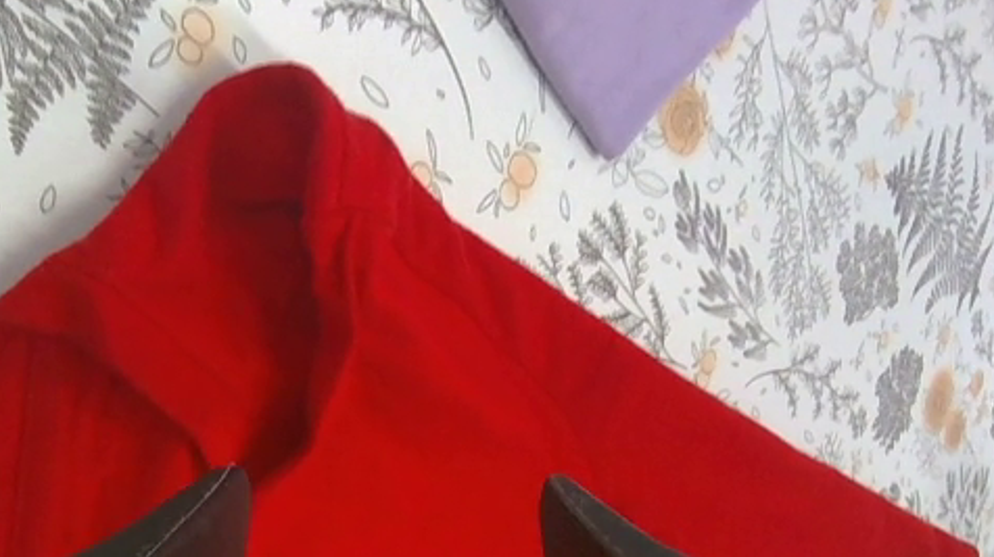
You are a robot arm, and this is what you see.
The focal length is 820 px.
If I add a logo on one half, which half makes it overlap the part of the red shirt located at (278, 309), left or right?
left
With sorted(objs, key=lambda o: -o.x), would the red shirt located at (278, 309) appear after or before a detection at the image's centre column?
after
